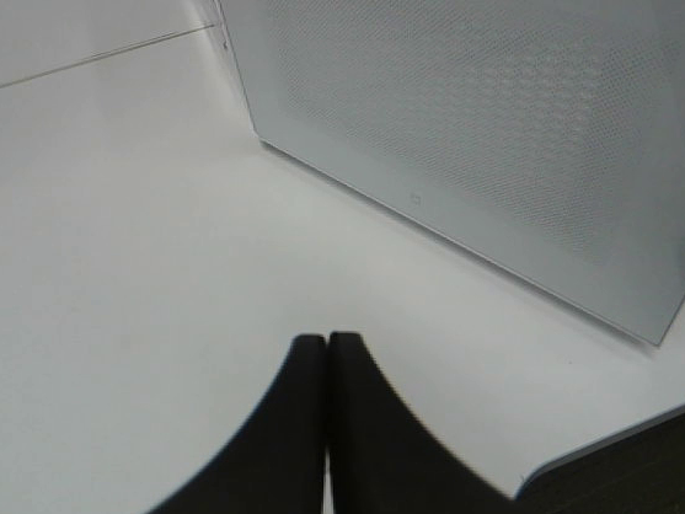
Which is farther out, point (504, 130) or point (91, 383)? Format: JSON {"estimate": "point (91, 383)"}
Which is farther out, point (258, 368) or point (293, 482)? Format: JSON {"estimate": "point (258, 368)"}
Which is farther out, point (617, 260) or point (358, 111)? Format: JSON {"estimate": "point (358, 111)"}
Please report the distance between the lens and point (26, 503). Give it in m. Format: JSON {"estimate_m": 0.364}
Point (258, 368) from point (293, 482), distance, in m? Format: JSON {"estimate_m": 0.337}
